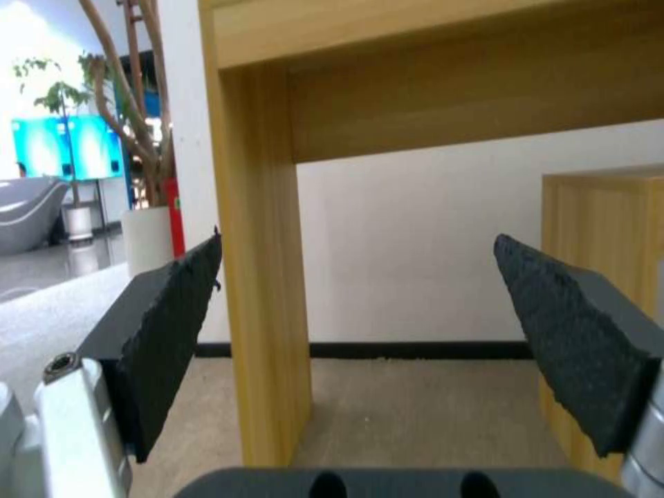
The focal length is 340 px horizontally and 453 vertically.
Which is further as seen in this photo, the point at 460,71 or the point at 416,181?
the point at 416,181

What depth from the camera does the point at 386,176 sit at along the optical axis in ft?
3.696

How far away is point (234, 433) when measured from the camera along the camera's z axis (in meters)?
0.853

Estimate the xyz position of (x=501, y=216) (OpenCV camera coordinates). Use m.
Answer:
(0.528, -0.074, 1.056)

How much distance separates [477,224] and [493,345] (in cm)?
30.7

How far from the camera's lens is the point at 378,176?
113.4 cm

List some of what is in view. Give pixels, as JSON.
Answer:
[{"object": "wooden desk leg", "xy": [259, 276]}]

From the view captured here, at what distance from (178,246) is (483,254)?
1271mm

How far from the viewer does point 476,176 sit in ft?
3.476

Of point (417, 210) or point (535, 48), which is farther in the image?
point (417, 210)

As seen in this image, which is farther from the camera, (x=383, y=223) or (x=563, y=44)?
(x=383, y=223)

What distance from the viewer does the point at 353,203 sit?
116.6 cm

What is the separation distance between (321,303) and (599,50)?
3.072ft

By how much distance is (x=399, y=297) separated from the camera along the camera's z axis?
45.91 inches

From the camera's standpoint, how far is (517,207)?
1042 mm

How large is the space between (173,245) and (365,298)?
37.46 inches

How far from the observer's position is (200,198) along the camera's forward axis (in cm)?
129.5

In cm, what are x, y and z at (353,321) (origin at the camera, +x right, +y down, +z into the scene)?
(7.4, 20.0, 121.9)
